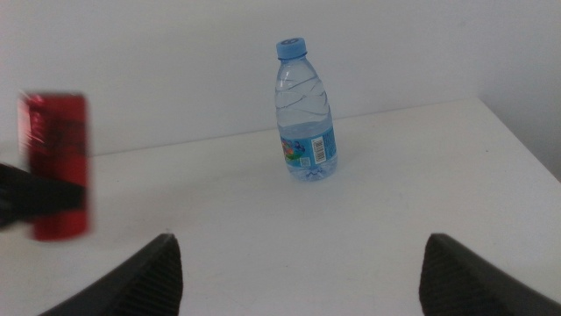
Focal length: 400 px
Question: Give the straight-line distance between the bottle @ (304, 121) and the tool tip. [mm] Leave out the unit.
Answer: 345

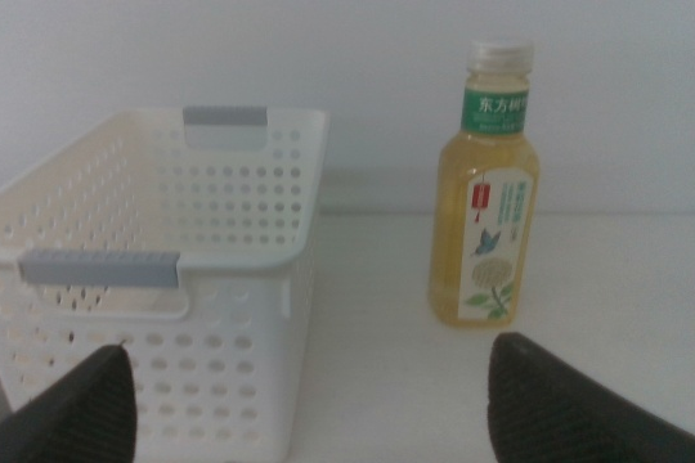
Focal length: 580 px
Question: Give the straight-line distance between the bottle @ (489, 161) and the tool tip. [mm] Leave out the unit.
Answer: 287

